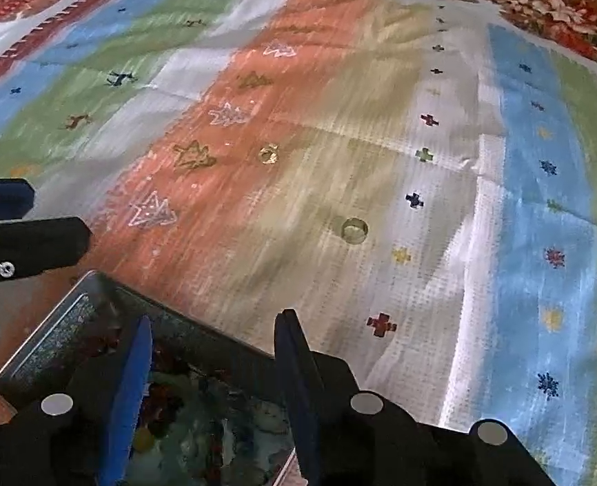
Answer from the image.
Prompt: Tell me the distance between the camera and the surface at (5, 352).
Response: I'd say 23.1 centimetres.

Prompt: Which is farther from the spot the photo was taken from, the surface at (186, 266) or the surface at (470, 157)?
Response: The surface at (470, 157) lies farther out.

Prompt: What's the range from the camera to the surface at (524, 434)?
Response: 23.9 centimetres.

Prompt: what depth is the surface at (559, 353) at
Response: Depth: 27.8 centimetres.

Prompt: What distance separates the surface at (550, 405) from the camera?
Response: Its depth is about 25.2 centimetres.

